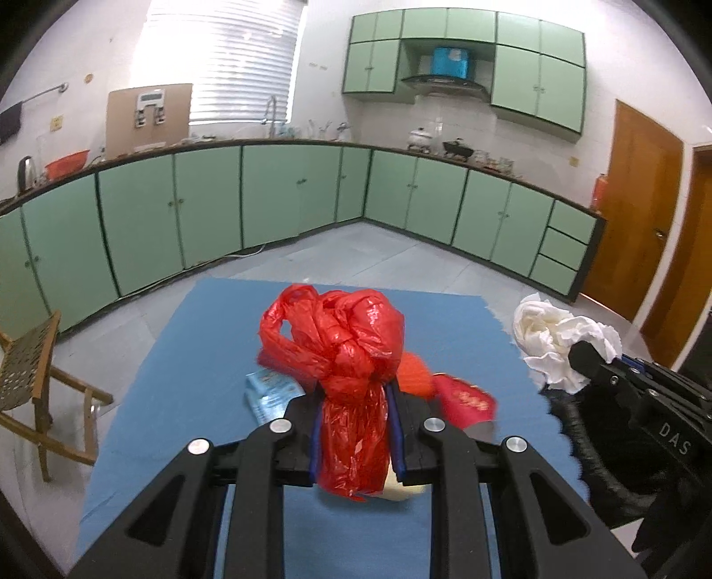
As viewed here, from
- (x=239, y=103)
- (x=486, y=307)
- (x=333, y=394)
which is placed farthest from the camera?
(x=239, y=103)

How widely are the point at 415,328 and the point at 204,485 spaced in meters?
0.390

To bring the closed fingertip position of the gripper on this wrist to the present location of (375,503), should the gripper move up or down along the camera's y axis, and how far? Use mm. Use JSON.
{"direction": "down", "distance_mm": 140}

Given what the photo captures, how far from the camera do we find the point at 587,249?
1.442 m

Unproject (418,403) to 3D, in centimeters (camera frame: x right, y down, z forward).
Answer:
(2.2, 3.5, 8.9)

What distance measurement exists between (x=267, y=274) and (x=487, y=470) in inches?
62.24

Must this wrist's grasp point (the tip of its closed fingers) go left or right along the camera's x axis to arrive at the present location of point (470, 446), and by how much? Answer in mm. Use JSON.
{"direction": "right", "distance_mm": 33}

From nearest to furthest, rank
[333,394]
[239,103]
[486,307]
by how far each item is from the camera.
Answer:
[333,394]
[486,307]
[239,103]

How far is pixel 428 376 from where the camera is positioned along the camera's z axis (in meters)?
0.289

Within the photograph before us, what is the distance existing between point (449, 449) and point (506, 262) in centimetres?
221.6

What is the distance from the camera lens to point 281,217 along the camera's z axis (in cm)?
178.3

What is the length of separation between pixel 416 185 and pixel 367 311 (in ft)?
7.576

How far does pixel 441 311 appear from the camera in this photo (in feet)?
1.526

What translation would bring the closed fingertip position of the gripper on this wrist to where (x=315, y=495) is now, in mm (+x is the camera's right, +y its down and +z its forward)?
(-35, 132, 62)

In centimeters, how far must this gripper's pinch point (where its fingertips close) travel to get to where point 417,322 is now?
31.5

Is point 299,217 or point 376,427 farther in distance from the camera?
point 299,217

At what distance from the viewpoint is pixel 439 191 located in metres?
2.021

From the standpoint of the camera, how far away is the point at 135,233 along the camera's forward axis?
1.006 m

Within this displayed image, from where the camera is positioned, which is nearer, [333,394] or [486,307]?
[333,394]

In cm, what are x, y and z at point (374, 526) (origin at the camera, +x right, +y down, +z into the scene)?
(1.5, 18.7, 17.2)

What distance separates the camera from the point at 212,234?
55.32 inches

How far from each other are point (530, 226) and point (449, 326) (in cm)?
181.0

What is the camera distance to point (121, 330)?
937mm

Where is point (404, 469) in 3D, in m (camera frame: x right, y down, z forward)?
(0.013, 0.045, 0.063)

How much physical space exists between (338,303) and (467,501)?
8.1cm

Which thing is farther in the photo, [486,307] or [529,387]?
[486,307]

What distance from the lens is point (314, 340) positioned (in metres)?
0.093
